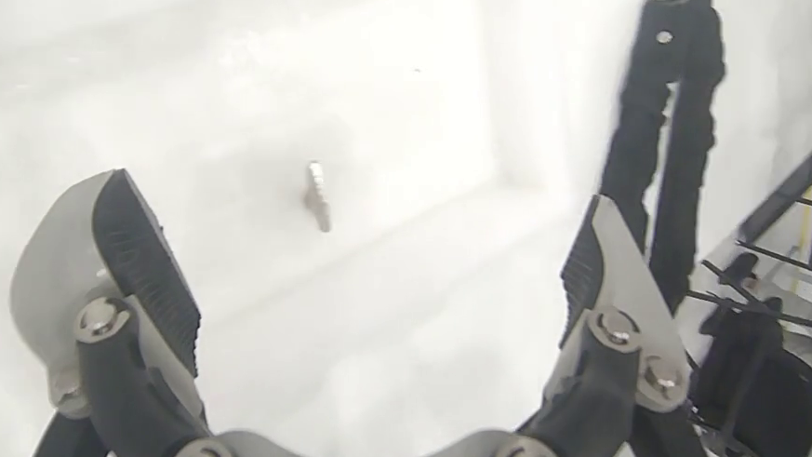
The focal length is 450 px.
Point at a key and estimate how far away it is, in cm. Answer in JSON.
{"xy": [318, 194], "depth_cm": 18.1}
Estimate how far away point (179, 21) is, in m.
0.147
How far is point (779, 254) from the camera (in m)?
2.485
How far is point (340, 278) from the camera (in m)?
0.223
